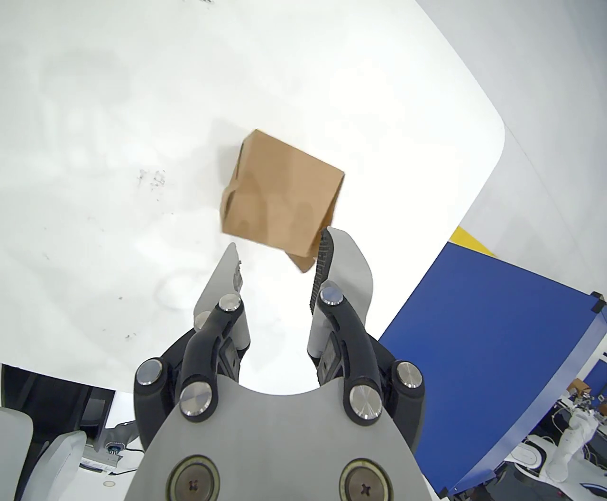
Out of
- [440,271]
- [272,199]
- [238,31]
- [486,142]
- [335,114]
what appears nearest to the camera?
[272,199]

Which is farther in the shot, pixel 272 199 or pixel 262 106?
pixel 262 106

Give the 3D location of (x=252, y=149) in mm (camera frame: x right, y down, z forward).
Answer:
(-29, -64, 162)

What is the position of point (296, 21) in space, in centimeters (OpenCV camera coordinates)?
(0.4, -21.4, 21.3)

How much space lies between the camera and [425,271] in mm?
377

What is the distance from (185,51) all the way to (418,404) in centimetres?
29.0

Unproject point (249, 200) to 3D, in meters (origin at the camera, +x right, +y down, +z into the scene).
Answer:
(-0.034, -0.029, 0.173)

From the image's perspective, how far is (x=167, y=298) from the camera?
0.27 m

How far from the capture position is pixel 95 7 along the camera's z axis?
168mm

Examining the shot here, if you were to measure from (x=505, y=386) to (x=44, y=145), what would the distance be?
3.003 feet

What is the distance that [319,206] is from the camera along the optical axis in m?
0.19

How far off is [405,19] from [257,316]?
403 mm

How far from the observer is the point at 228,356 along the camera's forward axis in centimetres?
7.7

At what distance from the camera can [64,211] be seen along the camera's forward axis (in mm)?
211

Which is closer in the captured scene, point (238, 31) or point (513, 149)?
point (238, 31)

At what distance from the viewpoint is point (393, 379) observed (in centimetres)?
6.8

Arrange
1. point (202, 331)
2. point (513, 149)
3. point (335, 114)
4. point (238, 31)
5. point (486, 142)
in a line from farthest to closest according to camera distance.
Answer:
point (513, 149) → point (486, 142) → point (335, 114) → point (238, 31) → point (202, 331)

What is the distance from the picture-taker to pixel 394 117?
273mm

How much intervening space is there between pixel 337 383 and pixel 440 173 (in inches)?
13.93

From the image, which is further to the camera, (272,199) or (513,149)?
(513,149)

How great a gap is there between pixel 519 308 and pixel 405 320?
33.6 centimetres

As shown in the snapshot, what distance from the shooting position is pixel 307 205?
0.19 metres

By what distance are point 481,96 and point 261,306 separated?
42.6 cm
